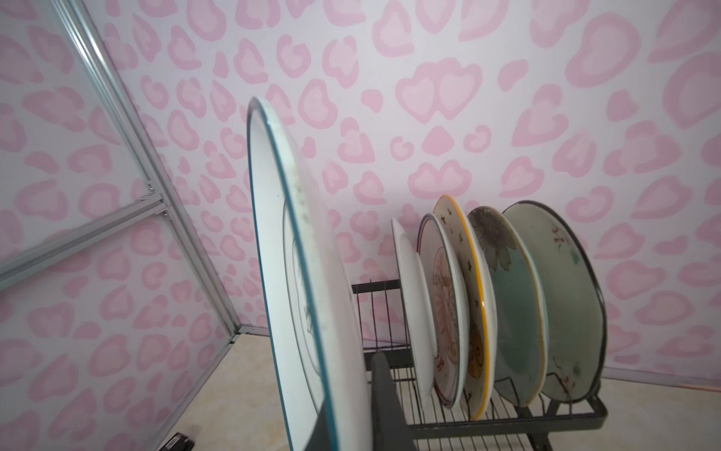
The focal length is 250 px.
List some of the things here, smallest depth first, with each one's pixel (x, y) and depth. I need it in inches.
1. yellow rimmed plate: [478, 384], 8.1 in
2. green floral plate: [577, 319], 8.5 in
3. plain white plate: [416, 300], 8.9 in
4. green floral plate: [521, 362], 9.1 in

